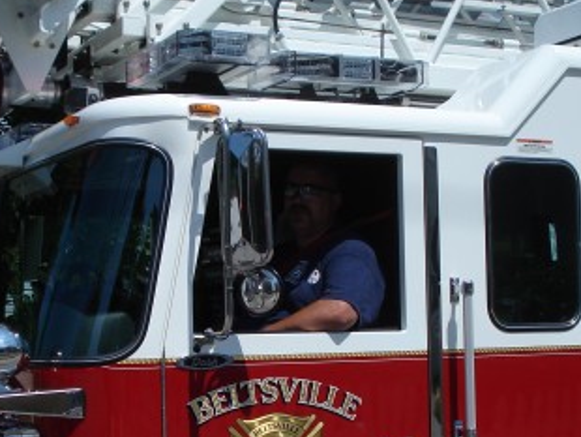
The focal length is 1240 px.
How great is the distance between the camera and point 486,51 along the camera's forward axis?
18.2ft

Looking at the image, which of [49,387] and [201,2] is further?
[201,2]

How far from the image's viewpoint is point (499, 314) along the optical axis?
419cm

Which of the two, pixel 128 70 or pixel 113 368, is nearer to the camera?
pixel 113 368

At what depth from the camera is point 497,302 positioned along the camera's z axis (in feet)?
13.8

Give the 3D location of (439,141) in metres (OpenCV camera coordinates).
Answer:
(0.50, -0.25, 4.17)

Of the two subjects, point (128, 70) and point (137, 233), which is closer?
point (137, 233)

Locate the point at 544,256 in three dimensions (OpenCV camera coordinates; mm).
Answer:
(881, 131, 4325)

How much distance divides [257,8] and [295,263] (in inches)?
55.3

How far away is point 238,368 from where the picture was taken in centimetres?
375

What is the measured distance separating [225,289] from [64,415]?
0.60 m

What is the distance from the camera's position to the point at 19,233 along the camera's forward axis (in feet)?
14.8

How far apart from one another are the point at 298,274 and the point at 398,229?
396mm

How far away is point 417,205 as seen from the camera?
4117mm

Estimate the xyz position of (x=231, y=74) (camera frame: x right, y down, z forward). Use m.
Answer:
(-0.20, -0.49, 4.31)

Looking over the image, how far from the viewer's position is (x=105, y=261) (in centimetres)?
383

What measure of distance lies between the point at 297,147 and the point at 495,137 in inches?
28.6

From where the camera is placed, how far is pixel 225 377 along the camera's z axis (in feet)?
12.2

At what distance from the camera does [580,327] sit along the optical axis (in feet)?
14.1

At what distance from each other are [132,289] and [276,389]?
0.54 meters

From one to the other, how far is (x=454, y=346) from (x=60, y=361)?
50.8 inches
